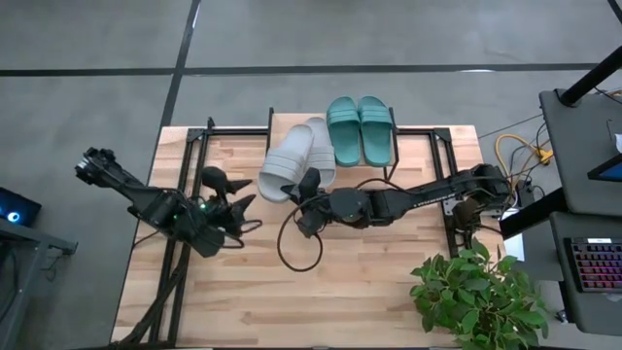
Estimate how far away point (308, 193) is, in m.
0.666
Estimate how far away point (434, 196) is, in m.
0.649
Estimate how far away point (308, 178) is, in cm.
65.8
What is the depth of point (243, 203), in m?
0.767
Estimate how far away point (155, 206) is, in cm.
60.7
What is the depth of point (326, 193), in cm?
71.2
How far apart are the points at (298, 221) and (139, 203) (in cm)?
32.4
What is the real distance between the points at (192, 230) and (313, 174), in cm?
26.4
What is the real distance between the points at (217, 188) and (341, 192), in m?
0.272
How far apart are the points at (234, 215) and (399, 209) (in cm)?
35.1
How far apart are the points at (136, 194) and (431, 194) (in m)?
0.608
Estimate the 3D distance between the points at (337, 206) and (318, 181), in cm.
9.4
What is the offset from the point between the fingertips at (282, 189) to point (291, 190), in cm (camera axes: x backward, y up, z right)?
2.5, -0.1, 2.3
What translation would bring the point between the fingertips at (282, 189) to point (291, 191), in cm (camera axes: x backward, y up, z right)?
2.8, -0.3, 2.3
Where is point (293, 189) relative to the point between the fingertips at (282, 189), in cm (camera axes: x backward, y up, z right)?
2.5, 0.1, 3.0
